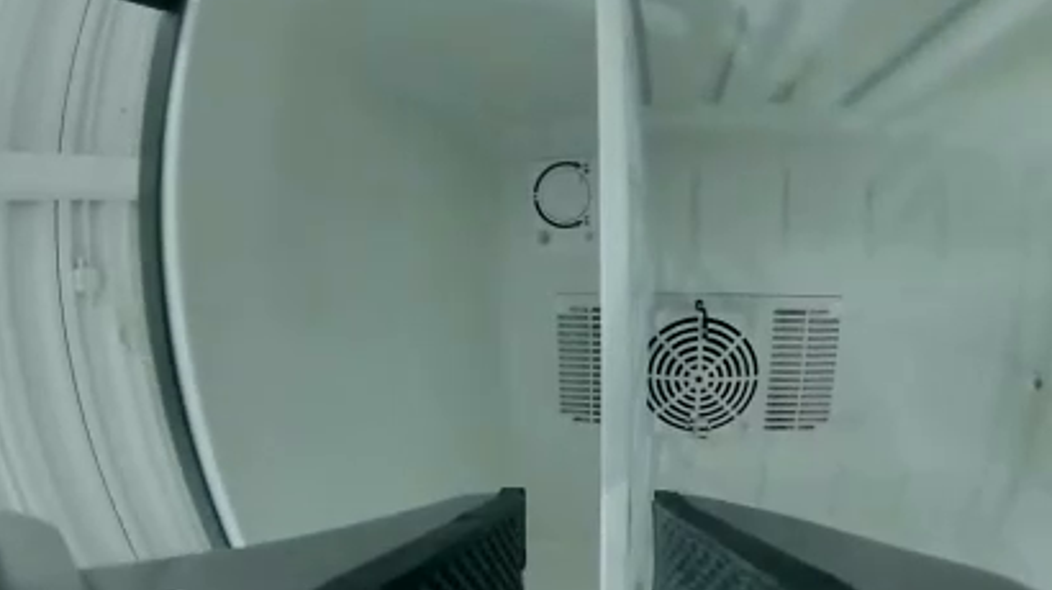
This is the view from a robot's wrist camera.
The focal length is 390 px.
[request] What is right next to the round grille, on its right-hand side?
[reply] A rectangular vent with rows of horizontal slots is just to the right of the round grille.
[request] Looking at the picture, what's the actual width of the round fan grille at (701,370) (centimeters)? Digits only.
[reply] 8.0
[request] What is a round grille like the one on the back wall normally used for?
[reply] It normally covers a fan, letting air through while keeping fingers and objects away from the blades.
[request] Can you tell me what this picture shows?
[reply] It shows the pale, empty inside of what looks like a small fridge or cooler, with a white divider down the middle, vents on the back wall and two dark gripper fingers at the bottom.
